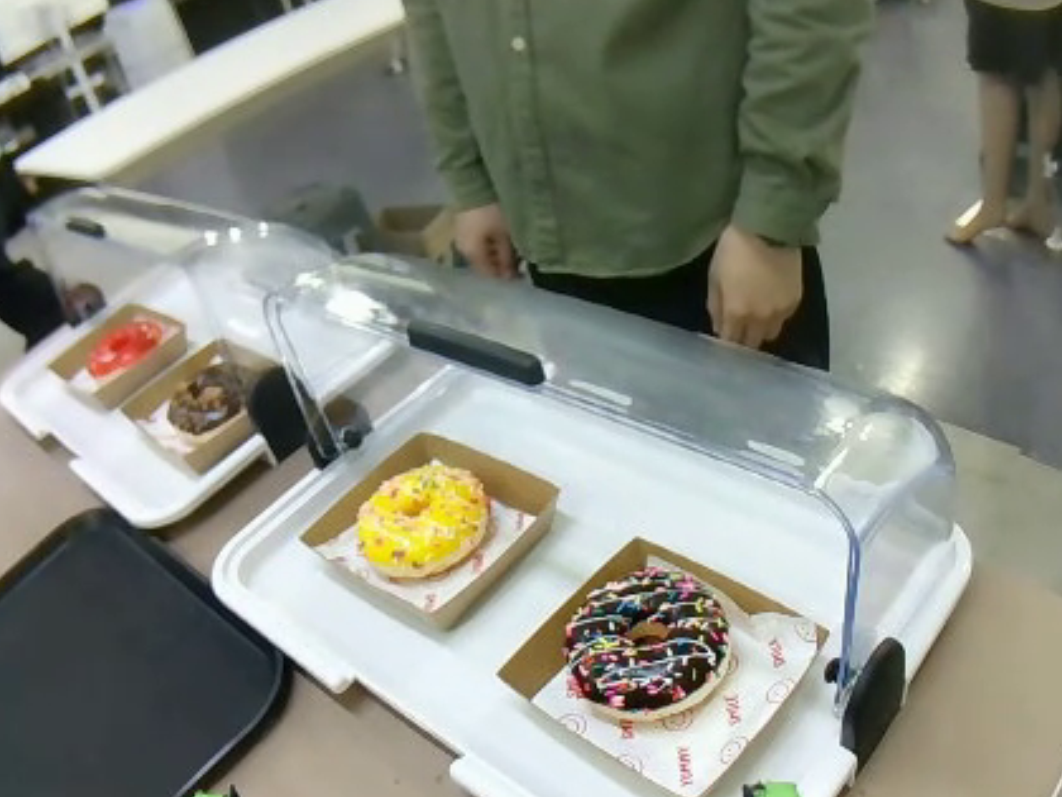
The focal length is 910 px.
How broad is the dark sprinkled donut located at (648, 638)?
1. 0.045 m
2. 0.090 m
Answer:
2
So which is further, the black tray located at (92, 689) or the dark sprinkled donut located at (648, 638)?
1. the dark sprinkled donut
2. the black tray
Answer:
2
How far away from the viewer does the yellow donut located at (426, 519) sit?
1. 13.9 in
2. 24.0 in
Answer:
2
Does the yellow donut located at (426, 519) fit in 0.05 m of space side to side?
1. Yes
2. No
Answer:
2
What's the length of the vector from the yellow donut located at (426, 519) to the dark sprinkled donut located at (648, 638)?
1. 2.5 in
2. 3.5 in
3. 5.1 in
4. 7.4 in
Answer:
4
